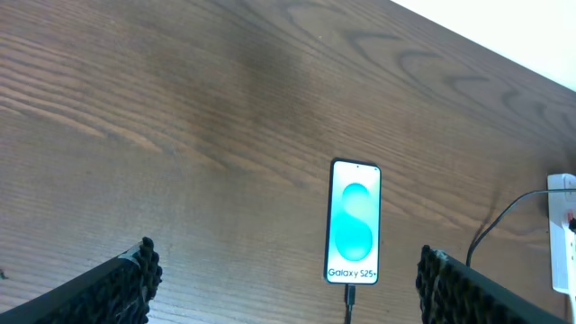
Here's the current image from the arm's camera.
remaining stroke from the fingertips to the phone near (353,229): 23.6cm.
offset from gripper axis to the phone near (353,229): Right 8.2cm, down 17.5cm.
